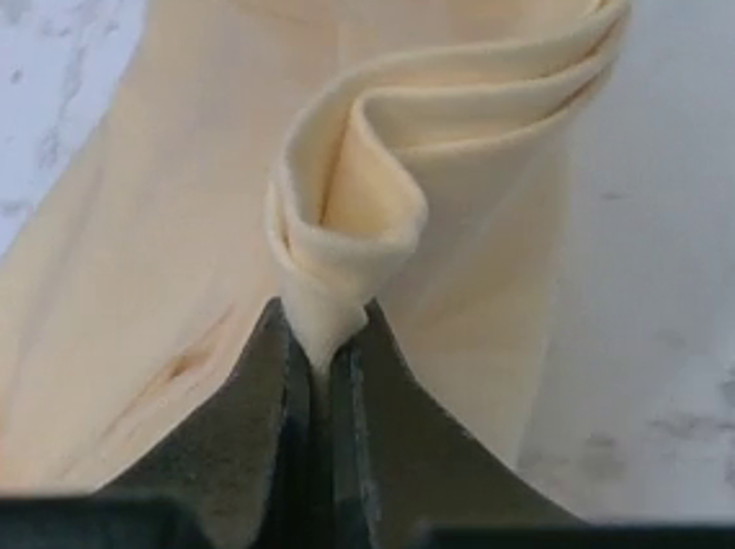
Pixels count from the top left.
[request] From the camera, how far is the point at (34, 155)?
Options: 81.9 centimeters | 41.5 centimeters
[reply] 41.5 centimeters
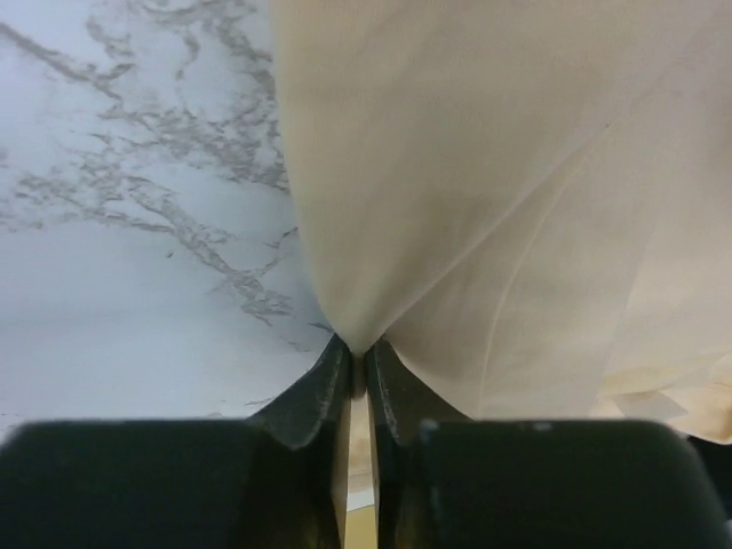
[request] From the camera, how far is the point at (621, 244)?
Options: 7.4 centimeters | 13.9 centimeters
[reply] 13.9 centimeters
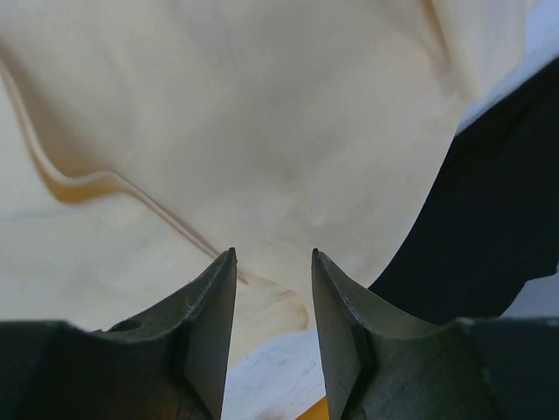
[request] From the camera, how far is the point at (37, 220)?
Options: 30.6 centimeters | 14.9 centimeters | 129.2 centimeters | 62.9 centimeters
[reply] 14.9 centimeters
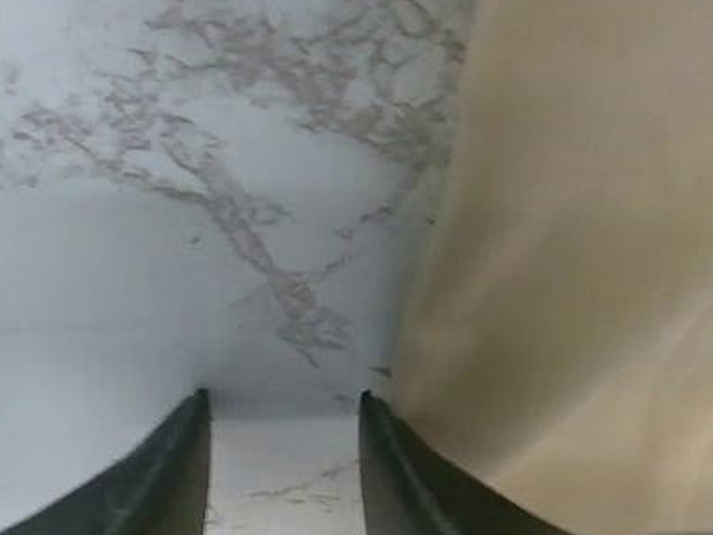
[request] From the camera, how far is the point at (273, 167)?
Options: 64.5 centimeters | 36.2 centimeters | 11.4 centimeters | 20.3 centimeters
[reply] 11.4 centimeters
